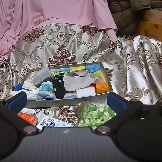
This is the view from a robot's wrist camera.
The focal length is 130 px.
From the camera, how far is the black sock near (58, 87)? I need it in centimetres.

Depth: 40.1 centimetres.

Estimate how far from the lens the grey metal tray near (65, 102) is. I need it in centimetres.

About 36.7 centimetres from the camera.

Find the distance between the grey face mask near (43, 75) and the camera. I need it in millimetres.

Around 446 millimetres.

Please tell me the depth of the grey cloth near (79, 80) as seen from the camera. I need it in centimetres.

43.0 centimetres from the camera.

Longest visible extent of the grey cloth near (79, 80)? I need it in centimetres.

Probably 11.5 centimetres.

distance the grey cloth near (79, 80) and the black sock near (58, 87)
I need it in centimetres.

7.7 centimetres or so.

